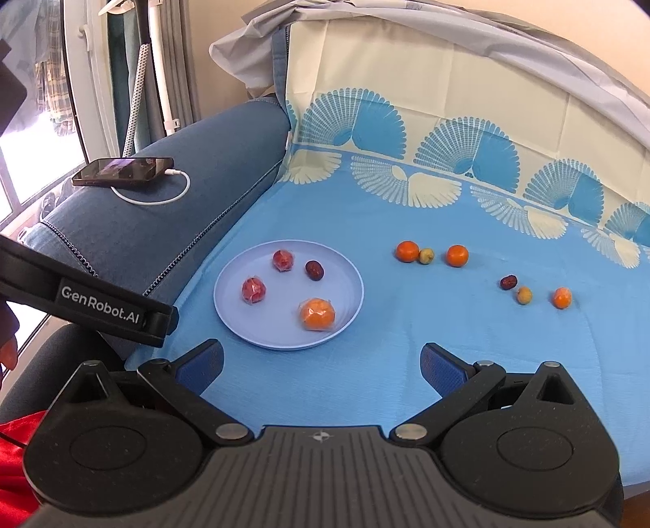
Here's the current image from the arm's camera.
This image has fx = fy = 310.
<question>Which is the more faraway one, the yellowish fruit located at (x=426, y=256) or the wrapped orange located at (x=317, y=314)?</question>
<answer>The yellowish fruit.</answer>
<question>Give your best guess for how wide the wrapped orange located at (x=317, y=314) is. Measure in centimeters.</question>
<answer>4.5 centimeters.</answer>
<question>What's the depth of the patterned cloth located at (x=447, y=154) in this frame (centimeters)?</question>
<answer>66.4 centimeters.</answer>
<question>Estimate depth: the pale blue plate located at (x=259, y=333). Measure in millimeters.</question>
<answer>371 millimeters.</answer>
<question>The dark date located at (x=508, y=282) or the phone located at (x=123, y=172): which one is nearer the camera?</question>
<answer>The phone.</answer>
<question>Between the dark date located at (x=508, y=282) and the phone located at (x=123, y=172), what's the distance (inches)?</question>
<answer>24.4 inches.</answer>
